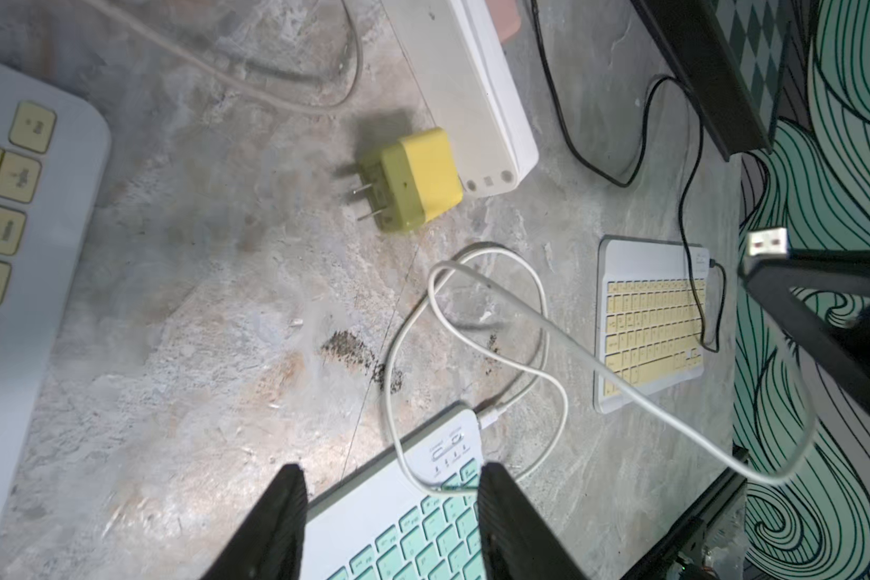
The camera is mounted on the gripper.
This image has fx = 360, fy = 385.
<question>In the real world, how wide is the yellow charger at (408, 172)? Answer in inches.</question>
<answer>roughly 2.0 inches</answer>
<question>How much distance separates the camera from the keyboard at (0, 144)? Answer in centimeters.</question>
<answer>Roughly 12.0 centimeters.</answer>
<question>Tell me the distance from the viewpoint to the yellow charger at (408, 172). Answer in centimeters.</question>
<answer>17.5 centimeters or so.</answer>
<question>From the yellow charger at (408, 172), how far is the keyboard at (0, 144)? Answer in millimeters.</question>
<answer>~152 millimeters</answer>
